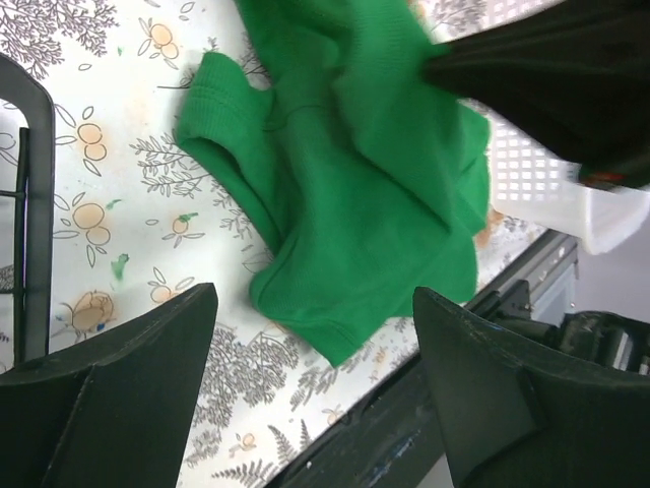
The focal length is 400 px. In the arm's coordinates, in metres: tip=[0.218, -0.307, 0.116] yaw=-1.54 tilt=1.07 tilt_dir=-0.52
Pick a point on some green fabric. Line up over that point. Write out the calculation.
Green fabric: at (352, 163)
Where the gripper would land: (197, 276)
Gap right in the image ≈ 0.065 m
Gap up in the image ≈ 0.062 m
Image right, in the arm's axes = (cos(yaw), sin(yaw)) = (cos(-1.54), sin(-1.54)) = (0.031, -1.000)
Image up, in the arm's axes = (-sin(yaw), cos(yaw)) = (1.000, 0.031)
Move = gap right × image right + gap up × image up = 0.065 × (0.031, -1.000) + 0.062 × (1.000, 0.031) = (0.064, -0.063) m
Target = tip + move = (0.218, -0.307) + (0.064, -0.063) = (0.282, -0.370) m
Distance to move = √(0.064² + (-0.063)²) = 0.090 m
Lined up before the move (within 0.02 m)? 0.090 ≥ 0.02, so no
